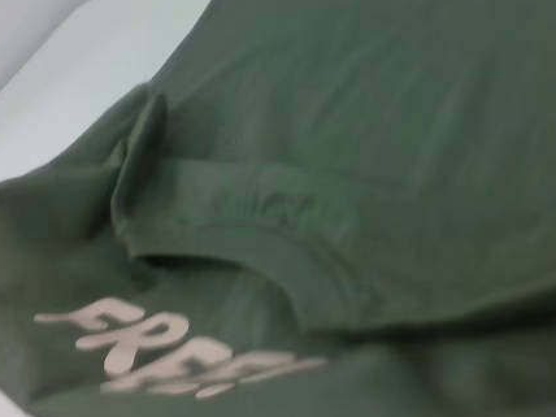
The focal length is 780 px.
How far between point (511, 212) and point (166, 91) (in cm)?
35.5

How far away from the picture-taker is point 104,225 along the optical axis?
0.50 metres

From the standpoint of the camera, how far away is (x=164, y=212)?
48.5cm

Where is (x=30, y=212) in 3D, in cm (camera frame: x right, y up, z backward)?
(-14.7, -0.2, -47.8)

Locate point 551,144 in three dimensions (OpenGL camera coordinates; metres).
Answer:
(0.115, 0.027, -0.329)

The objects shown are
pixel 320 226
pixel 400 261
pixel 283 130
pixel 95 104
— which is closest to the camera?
pixel 400 261

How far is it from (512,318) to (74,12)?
84.4 cm

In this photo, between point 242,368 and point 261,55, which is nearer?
point 242,368

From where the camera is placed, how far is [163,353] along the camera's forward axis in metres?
0.39

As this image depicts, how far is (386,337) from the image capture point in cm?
31.6

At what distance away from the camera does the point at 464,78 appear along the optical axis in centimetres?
39.3

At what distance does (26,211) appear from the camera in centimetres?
47.7

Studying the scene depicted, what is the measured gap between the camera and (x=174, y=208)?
0.48 metres

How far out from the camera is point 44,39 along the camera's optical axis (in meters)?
1.01

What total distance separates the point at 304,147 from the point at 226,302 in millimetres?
102

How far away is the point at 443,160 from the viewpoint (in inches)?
14.27

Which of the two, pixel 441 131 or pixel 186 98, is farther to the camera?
pixel 186 98

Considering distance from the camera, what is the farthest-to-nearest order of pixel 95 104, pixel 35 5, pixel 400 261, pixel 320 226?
pixel 35 5 → pixel 95 104 → pixel 320 226 → pixel 400 261

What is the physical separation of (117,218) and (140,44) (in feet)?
1.04

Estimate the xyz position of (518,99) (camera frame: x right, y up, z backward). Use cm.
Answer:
(11.1, 5.1, -36.0)

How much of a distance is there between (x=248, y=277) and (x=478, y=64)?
0.16 metres

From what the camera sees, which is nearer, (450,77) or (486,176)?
(486,176)

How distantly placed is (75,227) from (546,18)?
296 mm
